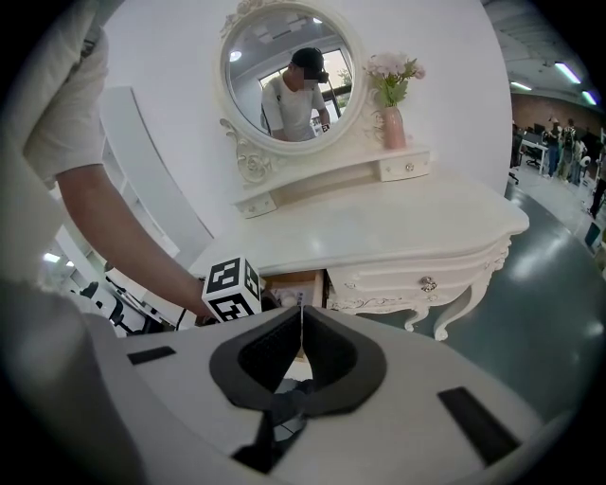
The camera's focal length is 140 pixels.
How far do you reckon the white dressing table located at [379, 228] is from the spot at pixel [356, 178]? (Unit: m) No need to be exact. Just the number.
0.31

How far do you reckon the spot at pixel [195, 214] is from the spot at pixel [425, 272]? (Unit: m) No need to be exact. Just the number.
1.14

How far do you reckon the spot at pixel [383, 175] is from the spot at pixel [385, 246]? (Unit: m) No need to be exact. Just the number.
0.29

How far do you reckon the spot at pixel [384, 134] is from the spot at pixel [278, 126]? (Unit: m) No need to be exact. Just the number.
0.38

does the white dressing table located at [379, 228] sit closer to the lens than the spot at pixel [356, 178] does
yes

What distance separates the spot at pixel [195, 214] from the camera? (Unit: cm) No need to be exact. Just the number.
81

